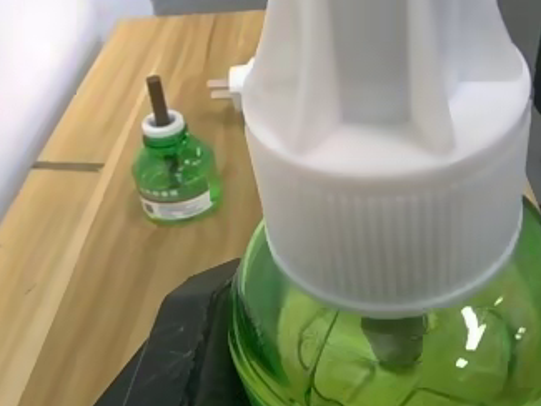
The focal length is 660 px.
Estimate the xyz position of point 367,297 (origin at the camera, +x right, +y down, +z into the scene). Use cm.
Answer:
(1.0, 0.9, 6.3)

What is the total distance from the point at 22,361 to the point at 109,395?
240 millimetres

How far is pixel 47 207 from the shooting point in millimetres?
362

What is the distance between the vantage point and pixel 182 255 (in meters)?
0.326

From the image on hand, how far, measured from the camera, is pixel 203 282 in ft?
0.279

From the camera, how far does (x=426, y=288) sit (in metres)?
0.062

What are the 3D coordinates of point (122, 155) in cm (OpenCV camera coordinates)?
(-8.4, -2.7, 39.2)

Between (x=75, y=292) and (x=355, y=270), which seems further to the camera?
(x=75, y=292)

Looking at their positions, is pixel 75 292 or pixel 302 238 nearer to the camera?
pixel 302 238

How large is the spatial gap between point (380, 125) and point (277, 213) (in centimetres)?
1.4

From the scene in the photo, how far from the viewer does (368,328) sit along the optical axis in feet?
0.216

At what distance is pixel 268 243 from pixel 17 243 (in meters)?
0.293

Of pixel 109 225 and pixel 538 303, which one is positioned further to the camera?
pixel 109 225

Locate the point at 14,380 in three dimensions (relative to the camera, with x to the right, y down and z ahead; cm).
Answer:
(-10.5, 7.3, 28.1)

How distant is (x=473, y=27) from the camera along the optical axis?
61 mm

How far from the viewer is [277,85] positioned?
0.213 feet

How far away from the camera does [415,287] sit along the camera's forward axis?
0.204ft

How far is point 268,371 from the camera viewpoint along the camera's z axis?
0.073 metres

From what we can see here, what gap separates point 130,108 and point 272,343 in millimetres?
375

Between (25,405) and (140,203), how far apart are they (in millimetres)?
123
